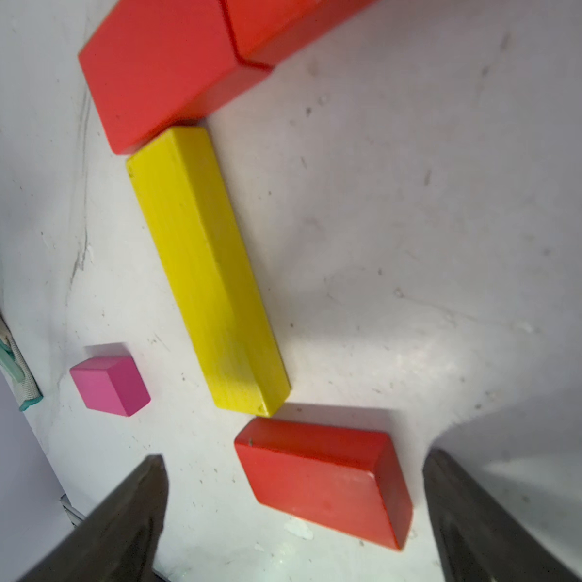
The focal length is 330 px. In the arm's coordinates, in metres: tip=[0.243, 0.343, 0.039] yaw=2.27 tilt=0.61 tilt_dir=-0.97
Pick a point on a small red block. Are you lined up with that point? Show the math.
Small red block: at (275, 27)
Where the gripper would land if lowered straight down: (321, 436)
Offset right in the picture ≈ -0.012 m
Offset up in the picture ≈ 0.103 m
Picture right, in the arm's axes = (cos(yaw), sin(yaw)) = (cos(2.27), sin(2.27)) = (-0.644, 0.765)
Picture up, in the arm's axes = (-sin(yaw), cos(yaw)) = (-0.765, -0.644)
Move = offset right × picture right + offset up × picture up = -0.012 × (-0.644, 0.765) + 0.103 × (-0.765, -0.644) = (-0.071, -0.076) m
Goal = tip + move = (0.243, 0.343) + (-0.071, -0.076) = (0.172, 0.267) m
Length of the move = √((-0.071)² + (-0.076)²) = 0.104 m
Lined up (within 0.02 m)? 0.104 ≥ 0.02, so no
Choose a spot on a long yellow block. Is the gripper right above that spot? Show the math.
Long yellow block: at (174, 172)
Where the gripper would land if lowered straight down: (321, 436)
Offset right in the picture ≈ -0.048 m
Offset up in the picture ≈ 0.074 m
Picture right, in the arm's axes = (cos(yaw), sin(yaw)) = (cos(2.27), sin(2.27)) = (-0.644, 0.765)
Picture up, in the arm's axes = (-sin(yaw), cos(yaw)) = (-0.765, -0.644)
Move = offset right × picture right + offset up × picture up = -0.048 × (-0.644, 0.765) + 0.074 × (-0.765, -0.644) = (-0.026, -0.084) m
Goal = tip + move = (0.243, 0.343) + (-0.026, -0.084) = (0.217, 0.259) m
Length of the move = √((-0.026)² + (-0.084)²) = 0.088 m
Lined up (within 0.02 m)? 0.088 ≥ 0.02, so no
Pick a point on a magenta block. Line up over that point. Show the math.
Magenta block: at (106, 379)
Where the gripper would land if lowered straight down: (321, 436)
Offset right in the picture ≈ -0.130 m
Offset up in the picture ≈ -0.032 m (measured parallel to the ground, though from here the point appears above the landing spot)
Picture right, in the arm's axes = (cos(yaw), sin(yaw)) = (cos(2.27), sin(2.27)) = (-0.644, 0.765)
Picture up, in the arm's axes = (-sin(yaw), cos(yaw)) = (-0.765, -0.644)
Move = offset right × picture right + offset up × picture up = -0.130 × (-0.644, 0.765) + (-0.032) × (-0.765, -0.644) = (0.108, -0.079) m
Goal = tip + move = (0.243, 0.343) + (0.108, -0.079) = (0.351, 0.264) m
Length of the move = √(0.108² + (-0.079)²) = 0.134 m
Already lined up (within 0.02 m)? 0.134 ≥ 0.02, so no
